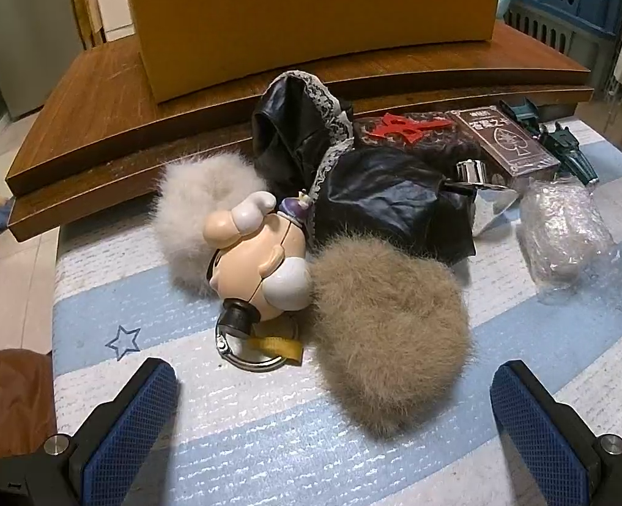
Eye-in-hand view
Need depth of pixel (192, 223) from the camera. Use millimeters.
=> 122mm
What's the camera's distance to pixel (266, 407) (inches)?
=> 4.2in
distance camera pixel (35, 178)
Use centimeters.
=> 14.2cm
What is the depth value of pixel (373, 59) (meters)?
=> 0.187m
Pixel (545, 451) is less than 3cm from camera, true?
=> No
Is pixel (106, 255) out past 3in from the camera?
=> Yes
